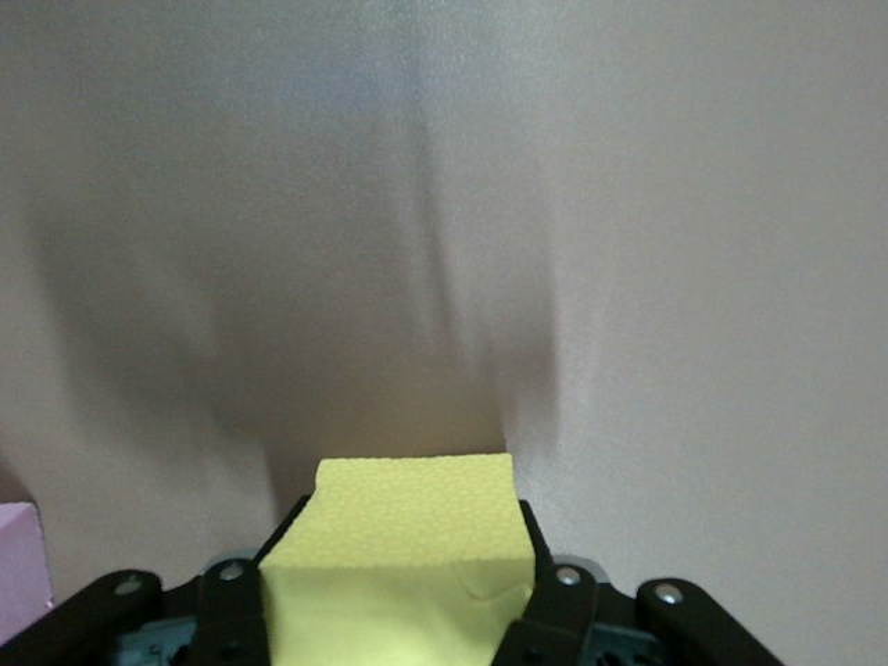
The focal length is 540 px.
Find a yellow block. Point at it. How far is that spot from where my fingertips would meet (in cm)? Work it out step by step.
Where the fingertips would meet: pixel (414, 542), depth ≈ 16.4 cm
Yellow block: pixel (403, 568), depth ≈ 11.1 cm
Ahead = object depth - fingertip depth = 11.1 - 16.4 = -5.3 cm
Right of the fingertips ≈ 0.1 cm
Down from the fingertips ≈ -1.5 cm
Straight-line distance = √(ahead² + right² + down²) = √((-5.3)² + 0.1² + (-1.5)²) = 5.5 cm
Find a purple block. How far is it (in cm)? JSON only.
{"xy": [25, 593], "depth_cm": 15.7}
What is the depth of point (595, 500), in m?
0.176
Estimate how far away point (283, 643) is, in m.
0.116
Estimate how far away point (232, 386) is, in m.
0.159
